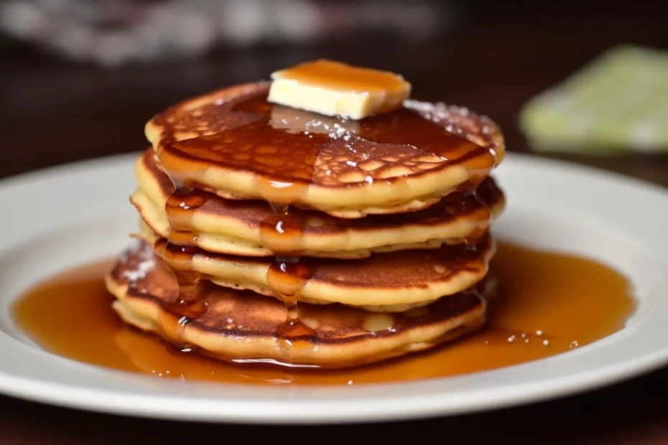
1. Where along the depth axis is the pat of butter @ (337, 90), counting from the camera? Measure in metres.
Roughly 0.427 metres
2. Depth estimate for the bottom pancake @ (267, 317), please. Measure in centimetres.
Roughly 40.3 centimetres
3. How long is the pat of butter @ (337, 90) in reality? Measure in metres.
Roughly 0.043 metres
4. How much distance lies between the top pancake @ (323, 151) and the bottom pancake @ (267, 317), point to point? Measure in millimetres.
Roughly 51 millimetres
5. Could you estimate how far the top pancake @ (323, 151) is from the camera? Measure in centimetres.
Roughly 40.0 centimetres
